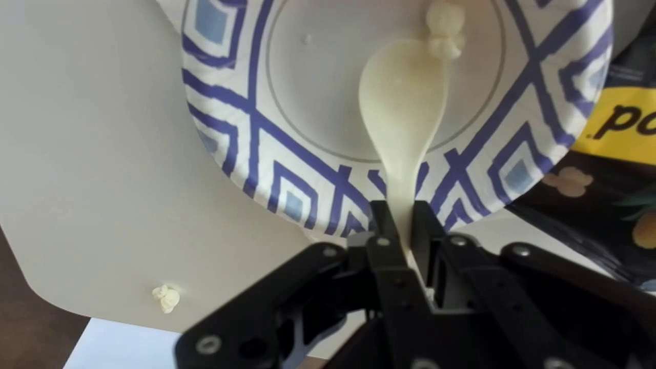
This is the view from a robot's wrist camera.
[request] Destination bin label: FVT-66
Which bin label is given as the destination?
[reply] Bin FVT-66
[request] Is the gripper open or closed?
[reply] The gripper is closed around the handle of a spoon.
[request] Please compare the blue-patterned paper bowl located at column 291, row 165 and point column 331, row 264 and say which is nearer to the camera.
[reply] Point column 331, row 264.
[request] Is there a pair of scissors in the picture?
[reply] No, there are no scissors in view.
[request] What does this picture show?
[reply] A black gripper holds a pale plastic spoon over a white paper dish with a blue geometric pattern, with a black and yellow package to the right and a small pale crumb on the light surface.
